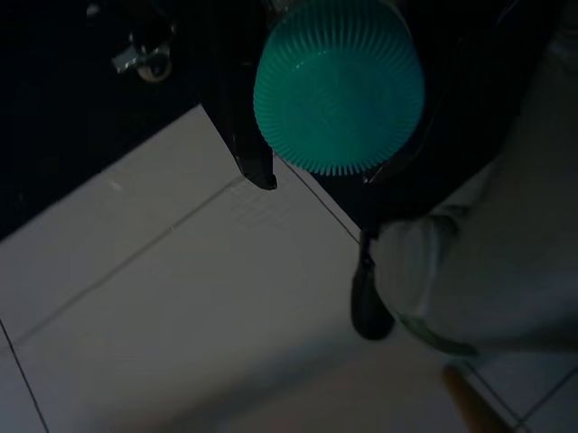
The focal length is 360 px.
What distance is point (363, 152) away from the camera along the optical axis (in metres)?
0.07

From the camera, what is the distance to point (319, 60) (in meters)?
0.06

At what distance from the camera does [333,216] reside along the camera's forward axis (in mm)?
659

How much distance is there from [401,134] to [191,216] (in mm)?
653

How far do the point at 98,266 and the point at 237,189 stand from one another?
0.30 metres

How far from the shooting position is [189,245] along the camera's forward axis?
67.0 cm

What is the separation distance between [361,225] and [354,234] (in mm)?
23

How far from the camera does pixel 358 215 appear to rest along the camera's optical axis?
65.5 centimetres

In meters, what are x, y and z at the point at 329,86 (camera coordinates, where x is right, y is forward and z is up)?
(0.007, 0.063, 0.024)

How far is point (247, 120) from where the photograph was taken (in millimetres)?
77

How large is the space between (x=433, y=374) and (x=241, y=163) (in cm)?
58.7

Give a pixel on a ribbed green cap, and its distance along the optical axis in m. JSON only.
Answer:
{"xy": [338, 87], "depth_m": 0.063}

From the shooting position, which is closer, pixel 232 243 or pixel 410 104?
pixel 410 104

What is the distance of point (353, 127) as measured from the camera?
6.7cm

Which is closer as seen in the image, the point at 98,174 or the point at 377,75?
the point at 377,75

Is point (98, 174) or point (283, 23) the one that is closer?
point (283, 23)

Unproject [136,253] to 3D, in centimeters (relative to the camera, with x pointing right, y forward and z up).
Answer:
(-28.9, 67.8, -6.1)

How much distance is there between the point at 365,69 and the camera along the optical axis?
0.200ft
